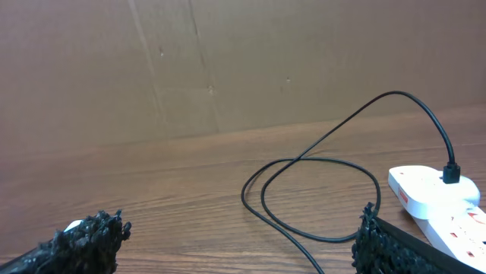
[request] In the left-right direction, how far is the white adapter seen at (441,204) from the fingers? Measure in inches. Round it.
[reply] 8 in to the right or so.
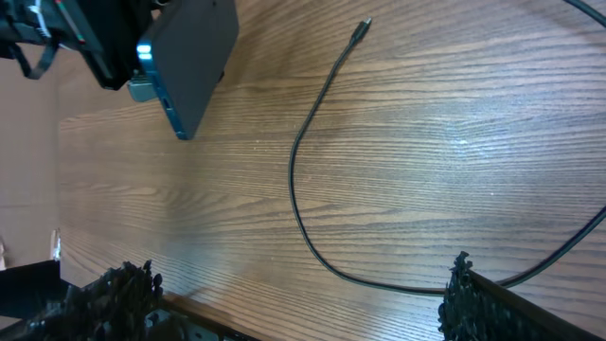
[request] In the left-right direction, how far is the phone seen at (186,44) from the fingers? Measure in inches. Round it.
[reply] 3 in to the left or so.
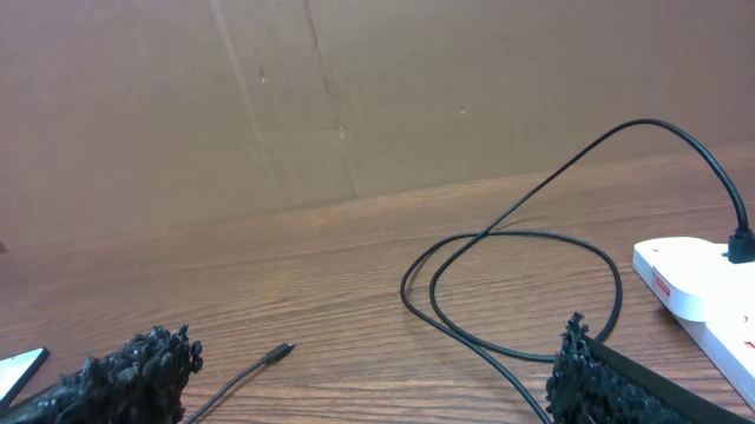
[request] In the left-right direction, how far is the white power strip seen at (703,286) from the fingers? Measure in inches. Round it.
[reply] 9 in to the right or so.
